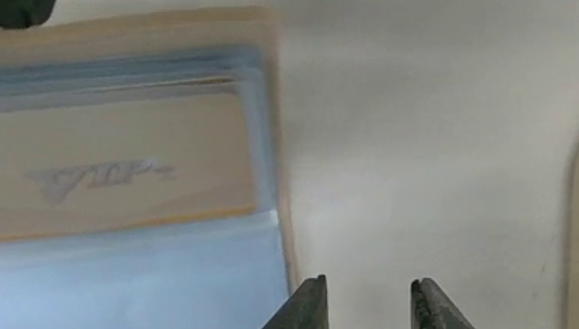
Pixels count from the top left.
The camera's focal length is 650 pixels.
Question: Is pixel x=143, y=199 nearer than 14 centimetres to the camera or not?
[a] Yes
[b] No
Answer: b

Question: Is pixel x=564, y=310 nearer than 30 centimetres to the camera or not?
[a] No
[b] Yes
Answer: b

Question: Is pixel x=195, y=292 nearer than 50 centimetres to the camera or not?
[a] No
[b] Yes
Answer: b

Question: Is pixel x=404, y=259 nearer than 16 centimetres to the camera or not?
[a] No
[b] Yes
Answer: a

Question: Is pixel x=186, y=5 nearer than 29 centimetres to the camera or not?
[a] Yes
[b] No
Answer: a

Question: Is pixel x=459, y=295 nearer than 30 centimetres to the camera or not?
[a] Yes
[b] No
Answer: a

